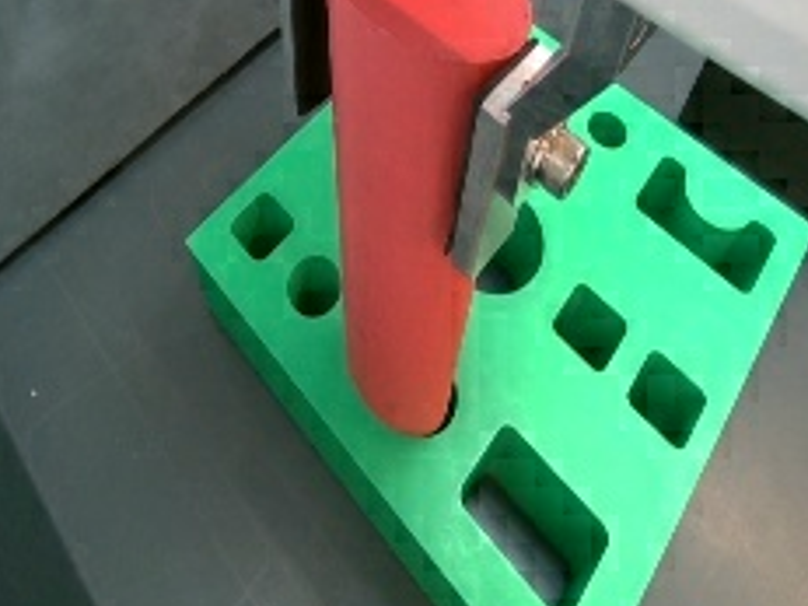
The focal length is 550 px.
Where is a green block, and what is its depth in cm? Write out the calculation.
Location: (617, 334)
Endpoints: (351, 488), (746, 182)
Size in the image = √((746 − 351)² + (488 − 182)²) = 500 px
True size ≈ 24.0 cm
Distance from the camera = focal length × true size ÷ size in the image = 550 × 24.0 ÷ 500 = 26.4 cm
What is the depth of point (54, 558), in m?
0.25
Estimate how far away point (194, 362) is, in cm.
30.6
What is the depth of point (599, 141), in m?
0.33
